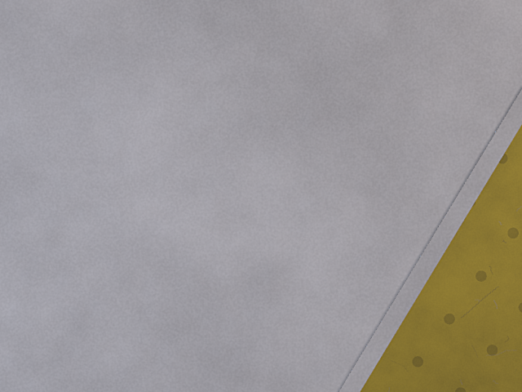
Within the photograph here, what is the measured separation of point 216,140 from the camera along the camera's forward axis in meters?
0.469

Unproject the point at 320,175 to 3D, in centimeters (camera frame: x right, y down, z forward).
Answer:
(2.0, -0.7, 46.9)

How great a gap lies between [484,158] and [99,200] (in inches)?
5.07

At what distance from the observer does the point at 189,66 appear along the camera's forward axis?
0.467m

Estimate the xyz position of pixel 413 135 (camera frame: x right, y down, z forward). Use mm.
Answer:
(51, -20, 468)

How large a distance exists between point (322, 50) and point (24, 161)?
0.106 m

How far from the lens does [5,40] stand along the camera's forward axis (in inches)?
18.39

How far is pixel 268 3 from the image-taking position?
46.6 centimetres

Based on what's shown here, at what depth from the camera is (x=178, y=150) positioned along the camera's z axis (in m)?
0.469

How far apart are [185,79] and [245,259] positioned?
0.063 m

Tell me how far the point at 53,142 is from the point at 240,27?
73 mm

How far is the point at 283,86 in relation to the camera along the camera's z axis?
0.468 m

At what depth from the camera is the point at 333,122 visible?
18.44 inches

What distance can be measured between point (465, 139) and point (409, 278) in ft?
0.163

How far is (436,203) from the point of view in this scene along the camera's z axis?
0.470m

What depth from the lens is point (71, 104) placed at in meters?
0.468

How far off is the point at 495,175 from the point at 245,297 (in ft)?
1.977

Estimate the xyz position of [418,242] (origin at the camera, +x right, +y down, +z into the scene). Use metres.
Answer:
(0.052, 0.016, 0.471)
